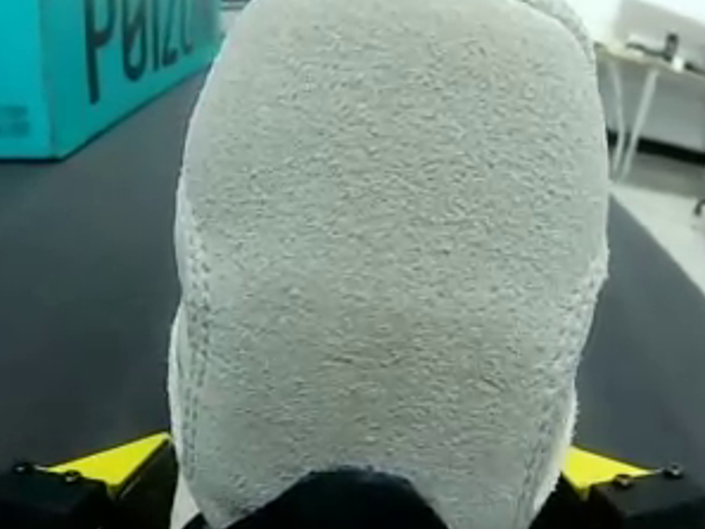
greater camera distance (pixel (385, 259), pixel (663, 167)): Pixel (663, 167).
front-most of pixel (293, 245), pixel (618, 447): Pixel (293, 245).
how much farther pixel (658, 17) is than pixel (452, 357): 2.556 meters.
pixel (22, 527) camera distance: 0.061 meters.
pixel (22, 527) → pixel (658, 17) length: 3.739 meters.
